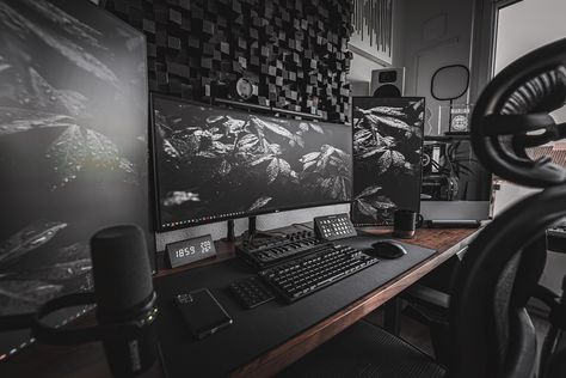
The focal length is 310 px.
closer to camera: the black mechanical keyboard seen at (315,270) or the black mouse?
the black mechanical keyboard
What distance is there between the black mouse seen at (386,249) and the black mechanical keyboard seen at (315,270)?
30.0 cm
